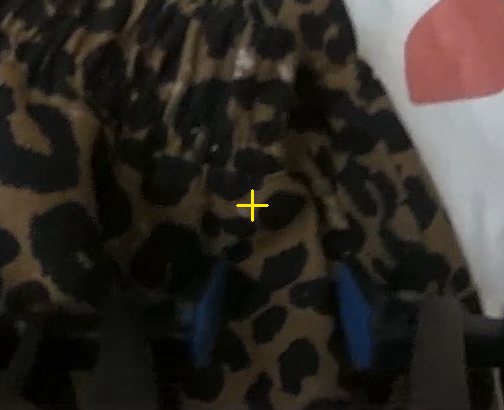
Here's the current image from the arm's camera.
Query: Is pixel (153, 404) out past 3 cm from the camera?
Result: Yes.
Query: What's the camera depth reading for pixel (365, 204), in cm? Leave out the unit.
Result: 15.2
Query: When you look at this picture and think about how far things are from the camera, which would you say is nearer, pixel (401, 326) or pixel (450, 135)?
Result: pixel (401, 326)
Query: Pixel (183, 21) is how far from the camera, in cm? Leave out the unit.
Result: 15.2
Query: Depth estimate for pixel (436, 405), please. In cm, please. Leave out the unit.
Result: 6.3
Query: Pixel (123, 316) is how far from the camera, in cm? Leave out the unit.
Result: 9.2
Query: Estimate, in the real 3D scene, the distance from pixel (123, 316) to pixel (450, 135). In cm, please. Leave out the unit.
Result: 15.5
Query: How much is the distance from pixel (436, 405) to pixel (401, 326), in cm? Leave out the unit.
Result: 3.3
